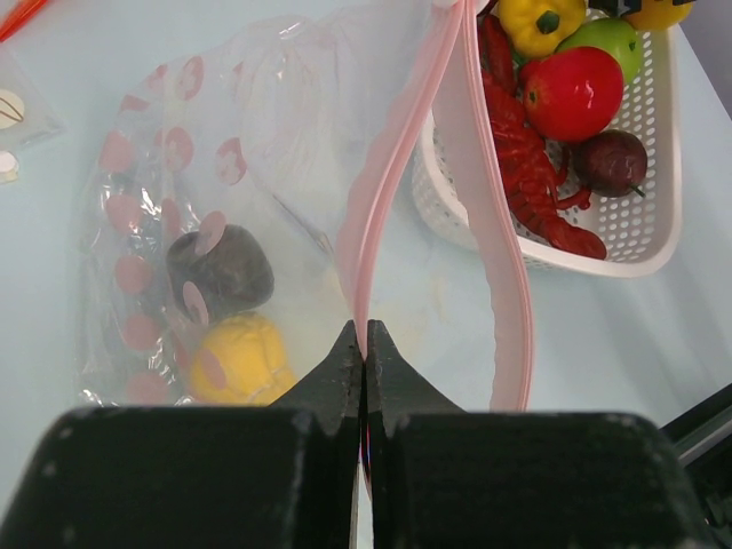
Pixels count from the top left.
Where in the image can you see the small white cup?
I can't answer that: there isn't a small white cup in the photo.
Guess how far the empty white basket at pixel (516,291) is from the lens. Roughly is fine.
The camera can't see the empty white basket from here.
